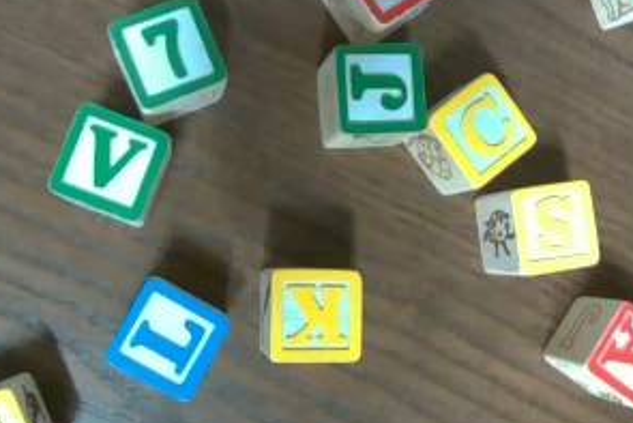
If a vertical line swept across the image from right to left, which would it hit last: the green-framed cube at 116,149 or the yellow cube at 312,297? Answer: the green-framed cube
If the arm must approach the yellow cube at 312,297 from the side without crossing over the green-framed cube at 116,149 in the image, should it come from the left or right? Answer: right
Measuring in pixels up from the bottom edge of the photo, is the green-framed cube at 116,149 at a greater height than the yellow cube at 312,297? Answer: yes
If the photo were flipped upside down, which of the green-framed cube at 116,149 or the yellow cube at 312,297 would end up nearer the bottom edge? Answer: the green-framed cube
